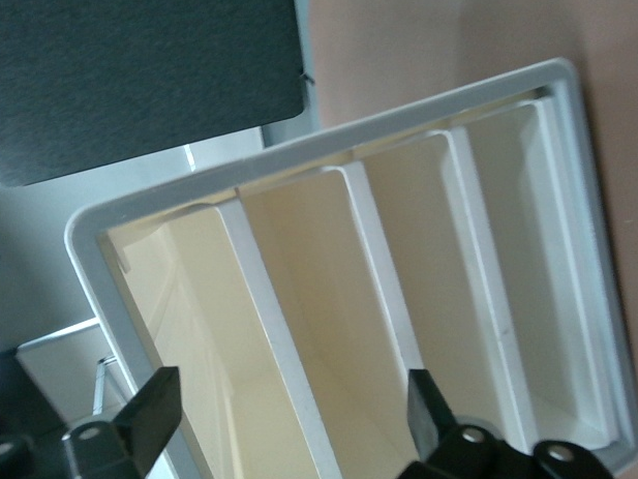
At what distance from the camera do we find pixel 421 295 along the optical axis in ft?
0.89

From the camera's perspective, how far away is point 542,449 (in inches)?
3.93

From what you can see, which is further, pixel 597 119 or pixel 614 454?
pixel 614 454

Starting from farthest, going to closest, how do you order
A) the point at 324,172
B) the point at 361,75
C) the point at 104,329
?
the point at 361,75 → the point at 324,172 → the point at 104,329

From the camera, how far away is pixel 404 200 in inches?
10.13

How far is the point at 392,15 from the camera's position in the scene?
40.3 cm

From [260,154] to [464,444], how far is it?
14.4cm

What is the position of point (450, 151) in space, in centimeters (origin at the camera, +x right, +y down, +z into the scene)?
(7.7, -5.1, 23.4)

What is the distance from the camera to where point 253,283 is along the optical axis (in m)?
0.20

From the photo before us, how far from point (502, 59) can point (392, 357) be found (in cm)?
23.2

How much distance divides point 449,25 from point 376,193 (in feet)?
0.62

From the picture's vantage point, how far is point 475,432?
0.349ft

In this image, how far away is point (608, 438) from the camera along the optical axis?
287 mm

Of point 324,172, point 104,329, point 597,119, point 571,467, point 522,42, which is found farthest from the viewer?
point 522,42

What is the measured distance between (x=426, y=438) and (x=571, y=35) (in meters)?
0.25

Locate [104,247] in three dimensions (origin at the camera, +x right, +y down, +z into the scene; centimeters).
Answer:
(-9.7, 0.4, 18.1)

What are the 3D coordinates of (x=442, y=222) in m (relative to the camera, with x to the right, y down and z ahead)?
(0.080, -0.011, 0.261)

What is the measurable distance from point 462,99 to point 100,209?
7.55 inches

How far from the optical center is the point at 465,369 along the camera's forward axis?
0.29 metres

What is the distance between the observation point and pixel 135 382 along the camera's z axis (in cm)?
18.4

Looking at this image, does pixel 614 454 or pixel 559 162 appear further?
pixel 614 454

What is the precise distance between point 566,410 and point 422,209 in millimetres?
209

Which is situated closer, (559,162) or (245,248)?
(245,248)
